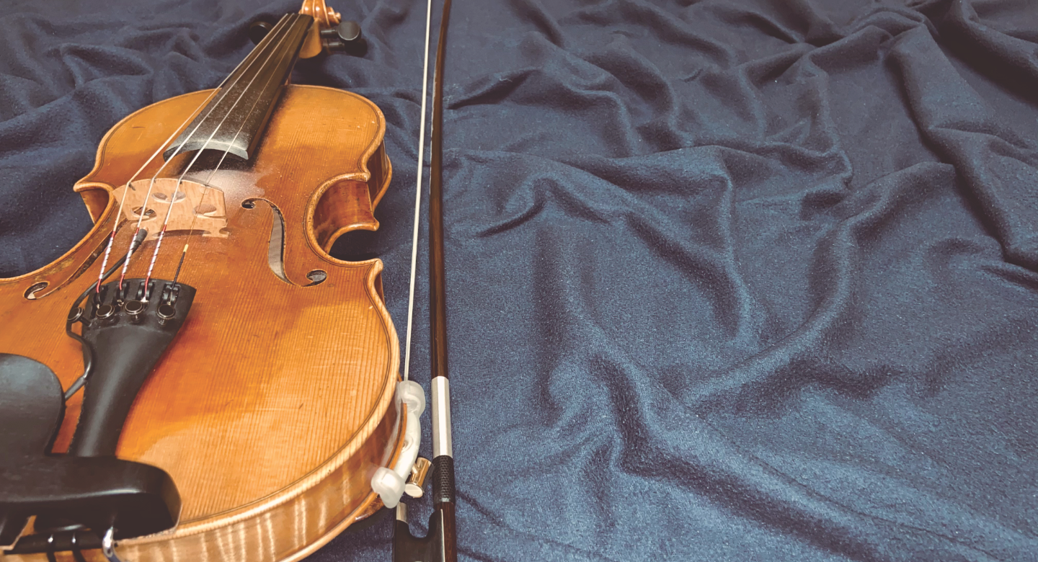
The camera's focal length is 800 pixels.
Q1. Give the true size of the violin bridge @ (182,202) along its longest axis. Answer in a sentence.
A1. The physical length of the violin bridge @ (182,202) comes to roughly 44 mm.

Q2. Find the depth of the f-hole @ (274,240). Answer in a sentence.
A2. In camera coordinates, the f-hole @ (274,240) has a depth of 310 mm.

